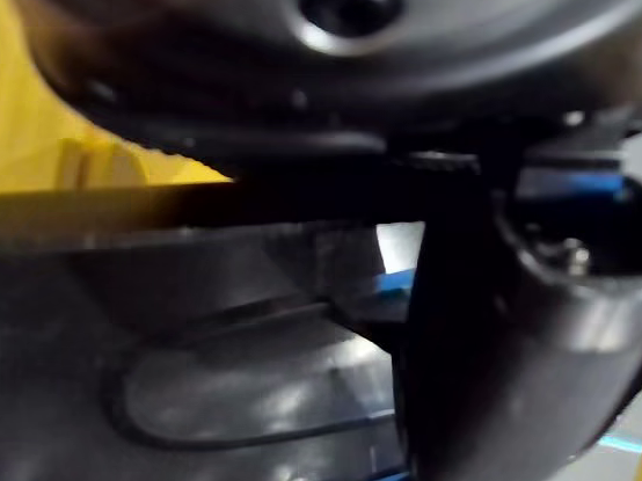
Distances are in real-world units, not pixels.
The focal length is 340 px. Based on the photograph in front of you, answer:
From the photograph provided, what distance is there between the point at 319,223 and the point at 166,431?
2.81 inches

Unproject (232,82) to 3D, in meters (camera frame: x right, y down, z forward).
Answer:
(-0.012, -0.022, 0.050)

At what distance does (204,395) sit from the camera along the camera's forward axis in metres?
0.091

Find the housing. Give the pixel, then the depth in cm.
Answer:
(196, 335), 8.2 cm

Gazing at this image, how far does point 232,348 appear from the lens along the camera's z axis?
8.6 cm

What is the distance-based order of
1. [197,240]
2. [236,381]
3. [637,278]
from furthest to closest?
[236,381]
[197,240]
[637,278]

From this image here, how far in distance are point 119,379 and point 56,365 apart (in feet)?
0.041

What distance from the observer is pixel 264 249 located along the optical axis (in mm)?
73

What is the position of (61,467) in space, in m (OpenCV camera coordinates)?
(-0.065, 0.057, 0.090)

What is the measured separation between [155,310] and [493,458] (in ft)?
0.237

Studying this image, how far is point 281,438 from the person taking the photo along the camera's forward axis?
0.103 metres

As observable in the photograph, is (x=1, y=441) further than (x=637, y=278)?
Yes

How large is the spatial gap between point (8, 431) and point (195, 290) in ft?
0.179

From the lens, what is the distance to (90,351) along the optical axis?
0.077 metres

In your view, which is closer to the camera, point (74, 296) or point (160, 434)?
point (74, 296)

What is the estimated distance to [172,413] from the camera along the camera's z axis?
0.091 m

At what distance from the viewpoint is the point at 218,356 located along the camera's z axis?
86 millimetres

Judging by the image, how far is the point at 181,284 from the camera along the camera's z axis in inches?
2.92
